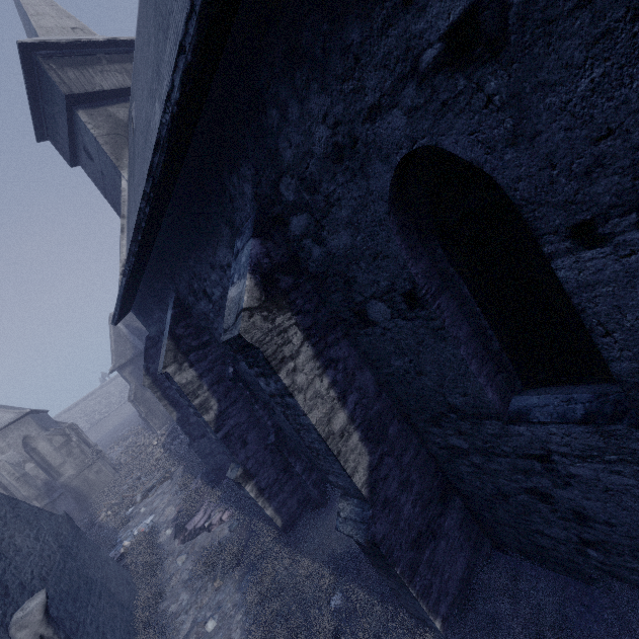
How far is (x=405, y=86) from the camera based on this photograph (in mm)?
2210

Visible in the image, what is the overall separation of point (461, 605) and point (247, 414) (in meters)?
5.12

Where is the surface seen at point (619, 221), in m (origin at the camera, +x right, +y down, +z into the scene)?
(1.77, -0.58, 1.91)

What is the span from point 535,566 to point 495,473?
5.49 feet

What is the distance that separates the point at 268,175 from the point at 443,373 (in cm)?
284

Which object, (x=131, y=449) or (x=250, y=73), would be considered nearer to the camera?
(x=250, y=73)

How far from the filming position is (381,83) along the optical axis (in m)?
2.29

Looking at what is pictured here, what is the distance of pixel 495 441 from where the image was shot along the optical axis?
11.8 ft

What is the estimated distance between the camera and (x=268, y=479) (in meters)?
7.57

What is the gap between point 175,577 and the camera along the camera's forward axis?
9.20 meters

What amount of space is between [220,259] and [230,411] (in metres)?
3.84

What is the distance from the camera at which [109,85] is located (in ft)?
37.1

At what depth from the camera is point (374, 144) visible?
257cm

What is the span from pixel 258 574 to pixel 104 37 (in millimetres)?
17080

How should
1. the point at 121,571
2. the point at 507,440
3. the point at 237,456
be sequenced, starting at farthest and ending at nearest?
the point at 121,571 > the point at 237,456 > the point at 507,440

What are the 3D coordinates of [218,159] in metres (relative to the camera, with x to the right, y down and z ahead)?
(-1.20, -1.90, 3.84)

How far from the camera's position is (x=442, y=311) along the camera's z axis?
10.4ft

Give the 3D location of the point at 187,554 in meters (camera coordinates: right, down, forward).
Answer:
(-4.02, 7.16, 9.90)

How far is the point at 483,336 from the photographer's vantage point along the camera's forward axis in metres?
3.35

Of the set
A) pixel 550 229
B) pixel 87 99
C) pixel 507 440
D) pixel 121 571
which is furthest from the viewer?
pixel 87 99

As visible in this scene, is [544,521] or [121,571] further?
[121,571]

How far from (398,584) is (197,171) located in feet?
19.3

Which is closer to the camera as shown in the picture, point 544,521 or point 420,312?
point 420,312
